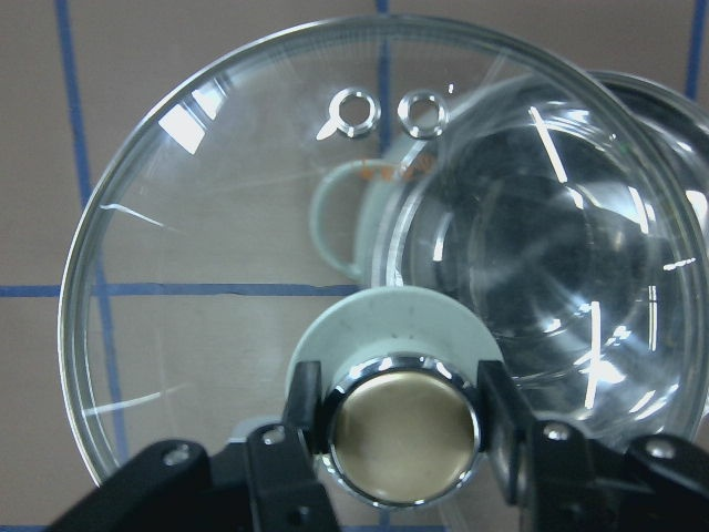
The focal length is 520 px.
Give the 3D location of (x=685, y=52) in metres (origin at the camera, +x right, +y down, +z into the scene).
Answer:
(0.242, -0.159, 0.388)

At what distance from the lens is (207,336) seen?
44.3cm

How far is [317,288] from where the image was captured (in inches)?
17.35

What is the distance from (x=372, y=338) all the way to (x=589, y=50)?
0.342 meters

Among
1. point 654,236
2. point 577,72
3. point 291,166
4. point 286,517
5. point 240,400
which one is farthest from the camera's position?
point 240,400

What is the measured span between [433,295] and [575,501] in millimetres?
81

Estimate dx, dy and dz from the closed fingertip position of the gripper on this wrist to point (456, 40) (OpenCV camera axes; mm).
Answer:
(21, -115, 19)

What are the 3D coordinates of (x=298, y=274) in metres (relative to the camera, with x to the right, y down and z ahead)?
(-0.055, 0.009, 0.438)

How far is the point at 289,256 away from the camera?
432mm

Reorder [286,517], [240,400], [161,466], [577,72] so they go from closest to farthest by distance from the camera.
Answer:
[286,517] < [161,466] < [577,72] < [240,400]

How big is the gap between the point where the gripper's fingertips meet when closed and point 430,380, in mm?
28

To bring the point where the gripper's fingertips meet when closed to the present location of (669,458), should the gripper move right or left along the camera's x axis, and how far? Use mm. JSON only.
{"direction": "right", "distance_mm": 47}

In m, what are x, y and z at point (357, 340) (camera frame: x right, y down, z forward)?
(-0.002, 0.022, 0.150)

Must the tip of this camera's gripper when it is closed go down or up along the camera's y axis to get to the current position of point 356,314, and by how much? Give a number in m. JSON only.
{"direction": "up", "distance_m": 0.024}

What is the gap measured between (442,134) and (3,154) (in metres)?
0.363

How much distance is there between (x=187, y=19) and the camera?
0.376m

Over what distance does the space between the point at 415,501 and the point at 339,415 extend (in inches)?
1.23

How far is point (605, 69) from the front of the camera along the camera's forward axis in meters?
0.390

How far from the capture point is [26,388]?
44.4 centimetres

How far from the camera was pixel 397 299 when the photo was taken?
15.4cm

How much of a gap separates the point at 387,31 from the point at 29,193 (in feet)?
1.158

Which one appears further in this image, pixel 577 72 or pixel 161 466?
pixel 577 72

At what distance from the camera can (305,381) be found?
13.8 cm

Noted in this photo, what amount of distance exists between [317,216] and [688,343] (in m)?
0.280

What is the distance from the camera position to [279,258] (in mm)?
432

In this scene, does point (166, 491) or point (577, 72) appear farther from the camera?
point (577, 72)

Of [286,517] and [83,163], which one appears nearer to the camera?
[286,517]
